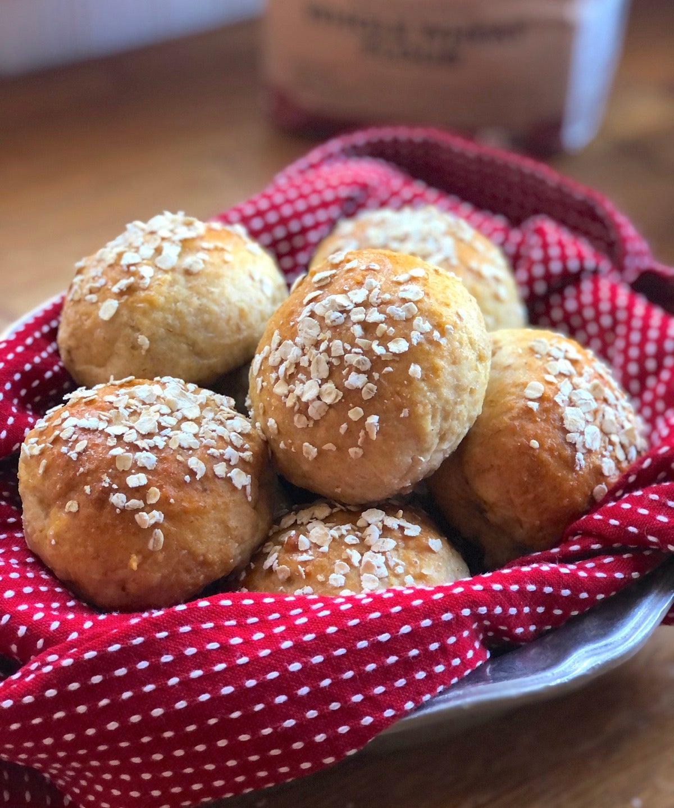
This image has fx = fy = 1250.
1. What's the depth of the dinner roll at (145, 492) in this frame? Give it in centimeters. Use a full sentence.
Relative to the camera, the dinner roll at (145, 492) sits at a depth of 35.4 centimeters.
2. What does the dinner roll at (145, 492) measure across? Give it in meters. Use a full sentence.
The breadth of the dinner roll at (145, 492) is about 0.072 meters.
